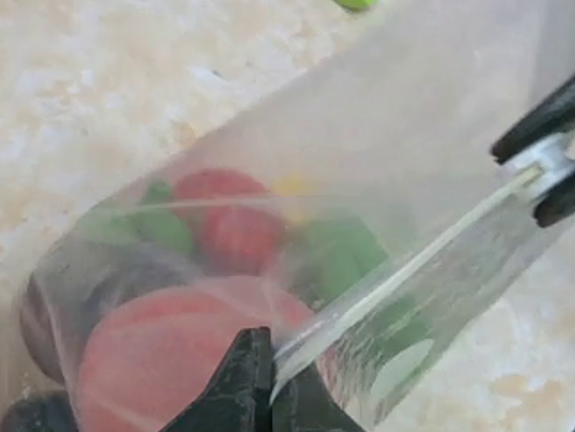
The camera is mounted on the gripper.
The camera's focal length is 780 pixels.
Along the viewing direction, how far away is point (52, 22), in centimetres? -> 47.1 cm
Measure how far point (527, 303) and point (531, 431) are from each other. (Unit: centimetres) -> 8.4 cm
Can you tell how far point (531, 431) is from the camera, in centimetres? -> 42.9 cm
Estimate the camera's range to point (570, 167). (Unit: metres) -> 0.155 m
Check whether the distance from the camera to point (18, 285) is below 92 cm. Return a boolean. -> true
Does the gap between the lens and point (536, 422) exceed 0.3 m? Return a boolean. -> true
